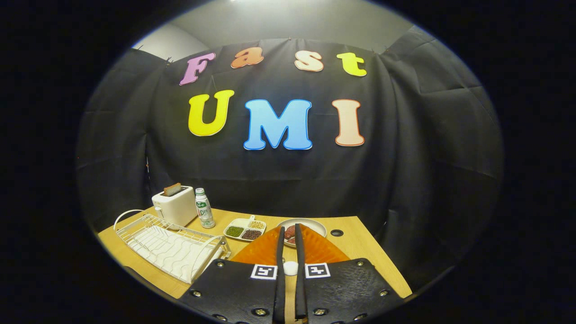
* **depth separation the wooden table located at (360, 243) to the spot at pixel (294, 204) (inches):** 13
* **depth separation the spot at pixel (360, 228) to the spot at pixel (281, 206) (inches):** 8
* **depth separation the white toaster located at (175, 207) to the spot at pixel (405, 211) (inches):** 8
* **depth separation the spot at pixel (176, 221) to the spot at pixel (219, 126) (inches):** 11
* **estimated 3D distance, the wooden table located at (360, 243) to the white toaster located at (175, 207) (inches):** 28
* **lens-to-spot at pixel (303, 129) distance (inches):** 28
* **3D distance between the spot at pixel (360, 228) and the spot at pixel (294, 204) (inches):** 14
